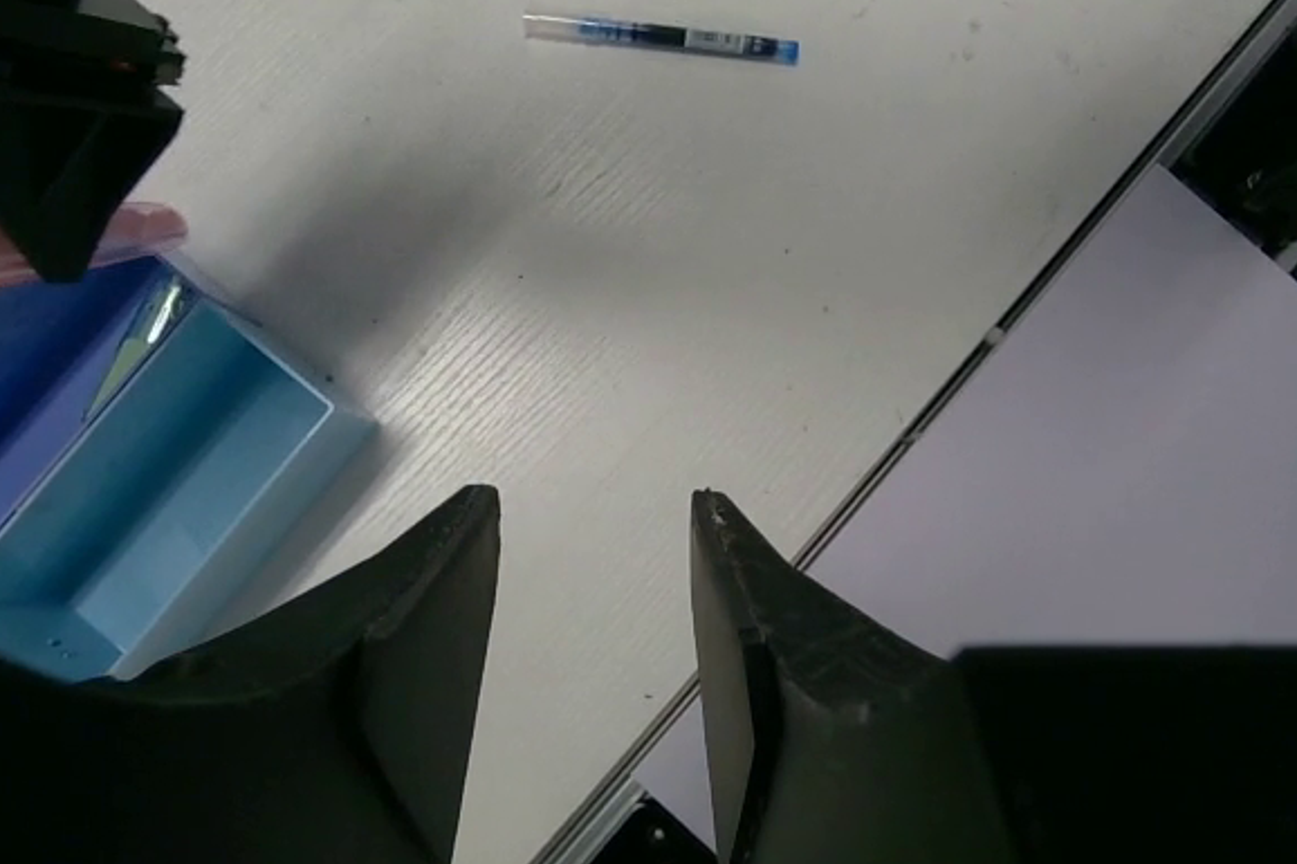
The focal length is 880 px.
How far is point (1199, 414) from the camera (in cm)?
43.2
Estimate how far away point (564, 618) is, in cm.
42.0
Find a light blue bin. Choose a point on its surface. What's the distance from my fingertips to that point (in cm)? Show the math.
Where the fingertips would meet: at (590, 507), depth: about 14.9 cm
Light blue bin: at (187, 479), depth: about 42.2 cm
Ahead = object depth - fingertip depth = 42.2 - 14.9 = 27.3 cm
Right of the fingertips: about -20.4 cm
Down from the fingertips: about 1.7 cm
Straight-line distance = sqrt(ahead^2 + right^2 + down^2) = sqrt(27.3^2 + (-20.4)^2 + 1.7^2) = 34.1 cm
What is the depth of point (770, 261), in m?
0.441
